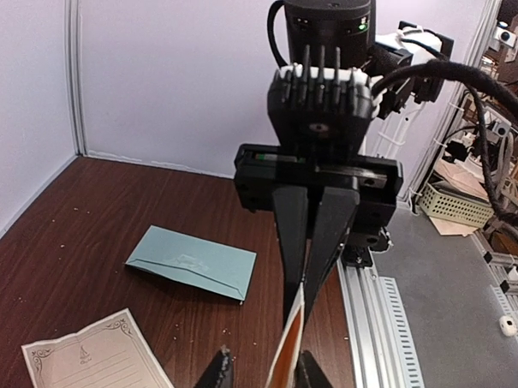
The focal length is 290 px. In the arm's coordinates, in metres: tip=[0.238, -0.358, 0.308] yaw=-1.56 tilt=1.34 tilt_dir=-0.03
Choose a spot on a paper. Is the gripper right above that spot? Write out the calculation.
Paper: pixel (100, 367)
Spot straight below the gripper: below the image
Offset right in the image ≈ -0.182 m
Offset up in the image ≈ 0.078 m
Image right, in the arm's axes = (cos(yaw), sin(yaw)) = (cos(-1.56), sin(-1.56)) = (0.011, -1.000)
Image up, in the arm's axes = (-sin(yaw), cos(yaw)) = (1.000, 0.011)
Move = offset right × image right + offset up × image up = -0.182 × (0.011, -1.000) + 0.078 × (1.000, 0.011) = (0.076, 0.183) m
Target = tip + move = (0.238, -0.358) + (0.076, 0.183) = (0.314, -0.175) m
Distance to move = √(0.076² + 0.183²) = 0.198 m
Lined up (within 0.02 m)? 0.198 ≥ 0.02, so no
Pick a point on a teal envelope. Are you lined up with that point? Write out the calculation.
Teal envelope: pixel (216, 268)
Spot straight below the gripper: below the image
Offset right in the image ≈ -0.041 m
Offset up in the image ≈ 0.296 m
Image right, in the arm's axes = (cos(yaw), sin(yaw)) = (cos(-1.56), sin(-1.56)) = (0.011, -1.000)
Image up, in the arm's axes = (-sin(yaw), cos(yaw)) = (1.000, 0.011)
Move = offset right × image right + offset up × image up = -0.041 × (0.011, -1.000) + 0.296 × (1.000, 0.011) = (0.296, 0.044) m
Target = tip + move = (0.238, -0.358) + (0.296, 0.044) = (0.534, -0.314) m
Distance to move = √(0.296² + 0.044²) = 0.299 m
Lined up (within 0.02 m)? 0.299 ≥ 0.02, so no
